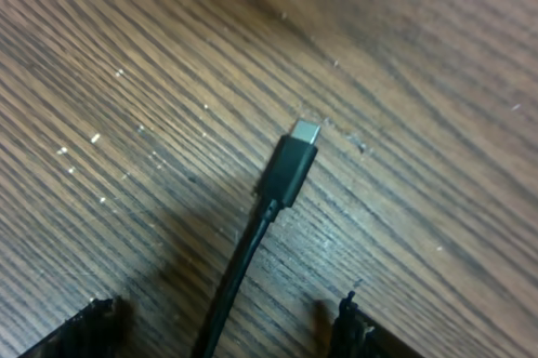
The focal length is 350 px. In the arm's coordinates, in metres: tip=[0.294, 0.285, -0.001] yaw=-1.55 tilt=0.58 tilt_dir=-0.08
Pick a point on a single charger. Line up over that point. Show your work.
Single charger: pixel (293, 162)
Going straight down, the gripper lands at: (228, 316)
Error right in the image ≈ 0.019 m
Error up in the image ≈ 0.046 m
Image right, in the arm's axes = (cos(yaw), sin(yaw)) = (cos(-1.55), sin(-1.55)) = (0.021, -1.000)
Image up, in the arm's axes = (-sin(yaw), cos(yaw)) = (1.000, 0.021)
Move = error right · image right + error up · image up = 0.019 · (0.021, -1.000) + 0.046 · (1.000, 0.021) = (0.046, -0.018) m
Target = tip + move = (0.294, 0.285) + (0.046, -0.018) = (0.340, 0.267) m
Length of the move = √(0.046² + (-0.018)²) = 0.049 m
Lined up already (within 0.02 m)? 0.049 ≥ 0.02, so no
